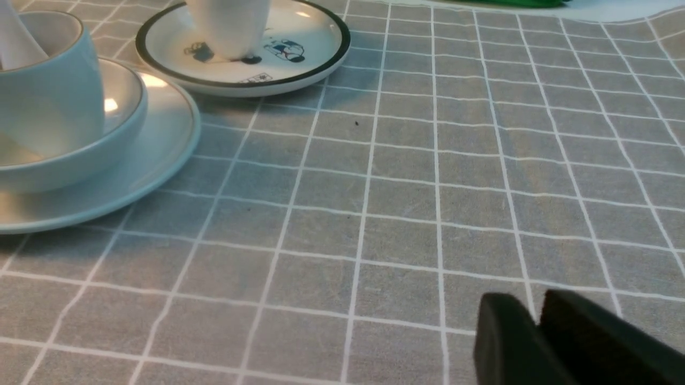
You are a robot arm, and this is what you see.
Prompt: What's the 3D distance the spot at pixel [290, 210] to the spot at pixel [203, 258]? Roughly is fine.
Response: approximately 6 centimetres

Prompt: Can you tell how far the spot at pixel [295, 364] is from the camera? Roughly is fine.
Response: approximately 24 centimetres

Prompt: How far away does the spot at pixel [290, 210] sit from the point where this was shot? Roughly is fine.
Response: approximately 31 centimetres

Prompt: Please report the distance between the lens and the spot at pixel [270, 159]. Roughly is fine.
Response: approximately 35 centimetres

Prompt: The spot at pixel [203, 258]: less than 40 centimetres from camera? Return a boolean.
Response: true

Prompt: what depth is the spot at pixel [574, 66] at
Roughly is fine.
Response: approximately 48 centimetres

